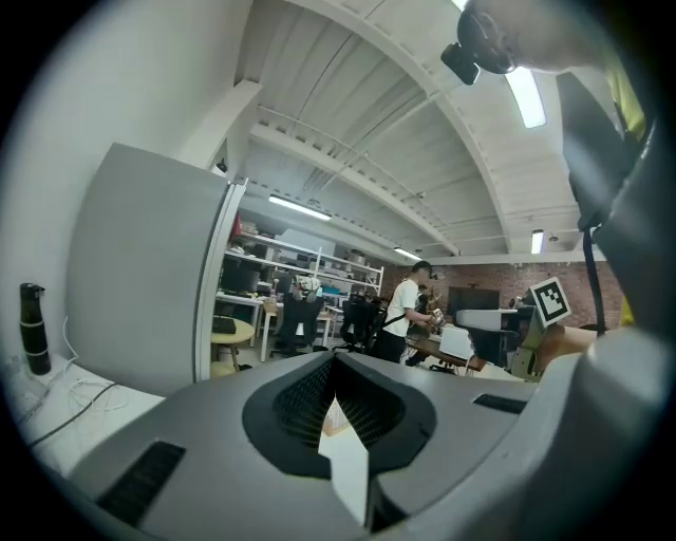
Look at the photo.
Q: How far into the scene is point (358, 221), counting from the camera (centimetres)? Use a full sentence.
A: The distance between the lens and point (358, 221) is 381 cm.
Q: depth of point (344, 213) relative to point (249, 359), how much more
Give it in centimetres. Use a full sentence.
A: Taking point (249, 359) as the reference, point (344, 213) is farther away by 178 cm.
Q: Can you tell how far point (397, 225) is from the camera (centimetres)? Use a full sentence.
A: By my estimate, point (397, 225) is 360 cm from the camera.
Q: From this vantage point, how far off is point (469, 234) (centimetres)? Use a full sentence.
A: The depth at point (469, 234) is 301 cm.
Q: Okay, how far behind point (196, 337) does point (222, 152) sit (centimetres)? Use a full sentence.
A: Along the viewing axis, point (222, 152) lies beyond point (196, 337) by 56 cm.
Q: How far is point (249, 359) to point (469, 234) (centimetres)? Use a full sentence.
A: The actual distance between point (249, 359) and point (469, 234) is close to 480 cm.
Q: Measure the straight-line distance from point (196, 337) to point (222, 152). Give it in centimetres. Tell me briefly.
A: Straight-line distance, point (196, 337) to point (222, 152): 138 cm.
